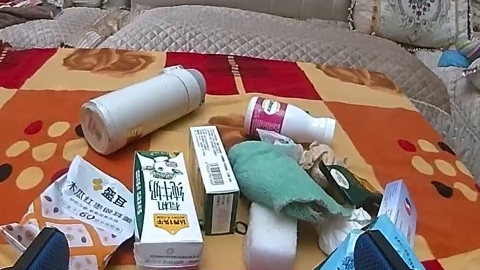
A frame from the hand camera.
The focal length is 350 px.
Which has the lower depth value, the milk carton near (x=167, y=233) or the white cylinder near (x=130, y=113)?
milk carton
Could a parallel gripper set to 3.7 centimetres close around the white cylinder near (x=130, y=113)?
no
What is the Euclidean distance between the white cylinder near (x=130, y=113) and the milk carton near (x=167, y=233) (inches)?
6.7
